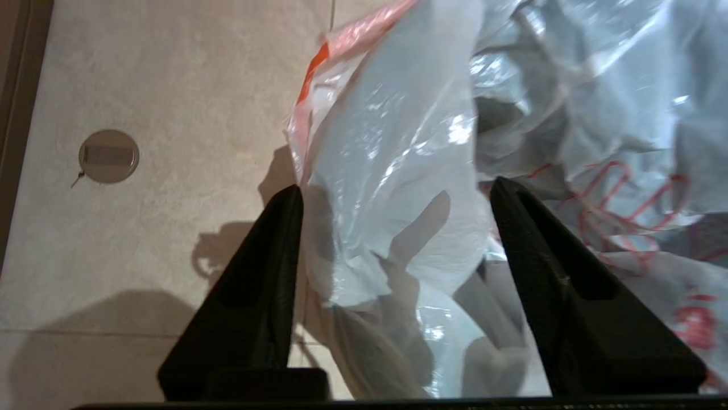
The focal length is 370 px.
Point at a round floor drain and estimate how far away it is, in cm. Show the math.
Location: (107, 156)
Endpoints: (79, 156), (138, 156)
Apparent size = 138 − 79 = 59 px
Actual size ≈ 6.0 cm
Distance = focal length × actual size ÷ apparent size = 370 × 6.0 ÷ 59 = 37.6 cm
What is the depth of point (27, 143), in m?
0.390
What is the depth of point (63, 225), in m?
0.383
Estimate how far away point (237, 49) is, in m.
0.433
